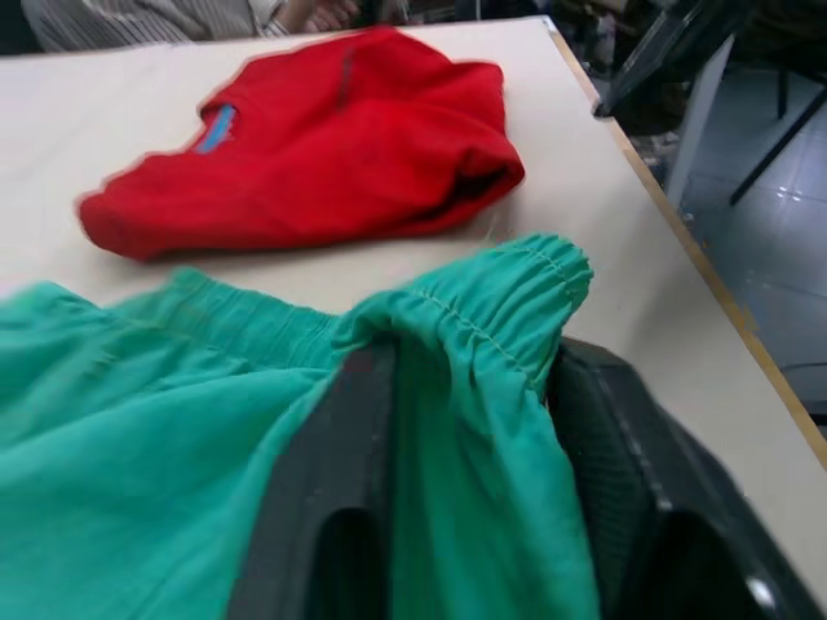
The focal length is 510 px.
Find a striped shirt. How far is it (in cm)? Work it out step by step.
Position in the image: (65, 25)
Endpoints: (31, 25), (281, 25)
Apparent size = 281 - 31 = 250 px
Real size: about 38.4 cm
Distance = focal length * real size / apparent size = 510 * 38.4 / 250 = 78.3 cm
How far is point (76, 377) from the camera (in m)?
0.14
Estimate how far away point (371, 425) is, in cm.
6.3
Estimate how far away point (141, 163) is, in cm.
28.5
